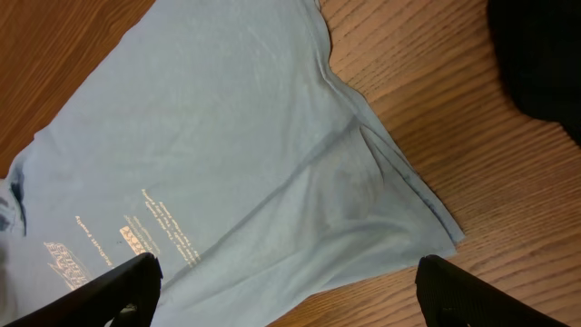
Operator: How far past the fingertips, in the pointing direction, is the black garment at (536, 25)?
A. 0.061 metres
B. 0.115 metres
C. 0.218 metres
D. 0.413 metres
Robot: B.
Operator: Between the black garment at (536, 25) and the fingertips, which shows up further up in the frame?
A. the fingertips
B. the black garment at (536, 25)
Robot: B.
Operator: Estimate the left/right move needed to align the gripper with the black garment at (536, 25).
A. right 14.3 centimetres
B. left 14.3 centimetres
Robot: A.
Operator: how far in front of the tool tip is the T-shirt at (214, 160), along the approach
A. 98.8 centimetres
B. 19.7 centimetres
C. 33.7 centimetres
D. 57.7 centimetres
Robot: B.
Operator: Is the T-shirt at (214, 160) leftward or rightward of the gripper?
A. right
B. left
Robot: B.
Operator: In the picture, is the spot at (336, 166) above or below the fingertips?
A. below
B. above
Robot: B.
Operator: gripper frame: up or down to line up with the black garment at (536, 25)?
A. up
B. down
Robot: A.
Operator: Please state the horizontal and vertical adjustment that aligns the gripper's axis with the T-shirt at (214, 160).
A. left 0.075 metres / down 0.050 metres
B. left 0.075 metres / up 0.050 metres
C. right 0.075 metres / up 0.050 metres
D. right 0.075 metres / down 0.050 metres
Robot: A.
